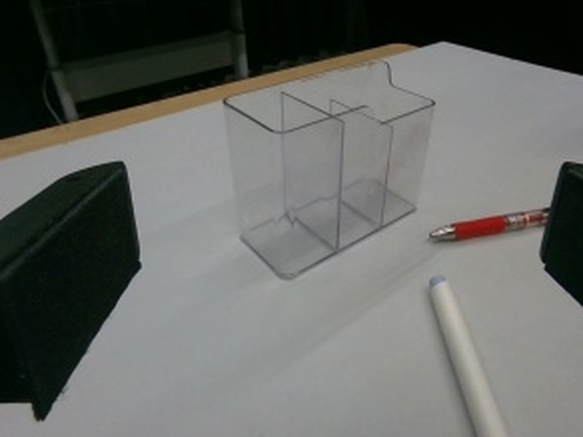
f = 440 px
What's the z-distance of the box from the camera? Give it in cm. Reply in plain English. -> Approximately 25.1 centimeters.
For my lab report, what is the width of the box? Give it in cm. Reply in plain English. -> I'd say 13.4 centimeters.
